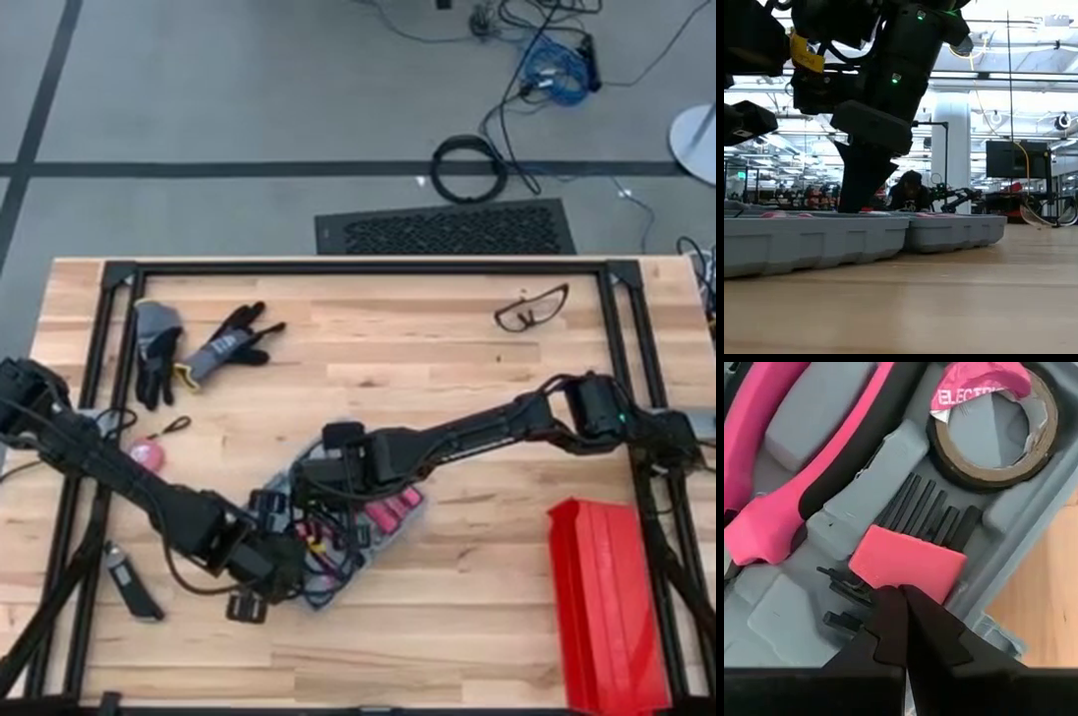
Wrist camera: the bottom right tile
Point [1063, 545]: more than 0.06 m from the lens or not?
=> Yes
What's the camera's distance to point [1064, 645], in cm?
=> Point [1064, 645] sits about 9.9 cm away.
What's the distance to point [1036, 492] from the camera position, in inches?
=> Around 3.8 in.
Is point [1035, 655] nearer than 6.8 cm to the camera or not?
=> No
